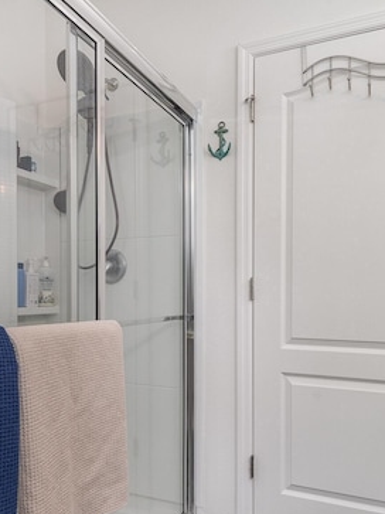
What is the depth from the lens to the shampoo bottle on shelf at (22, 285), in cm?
103.3
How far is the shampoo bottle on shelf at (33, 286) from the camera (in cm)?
105.4
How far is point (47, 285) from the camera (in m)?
1.087
